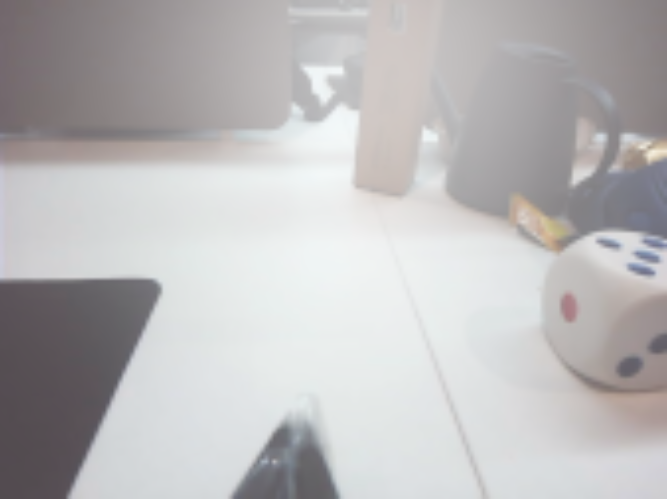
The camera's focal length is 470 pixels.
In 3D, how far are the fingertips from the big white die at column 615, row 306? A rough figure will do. My estimate: 251 millimeters.
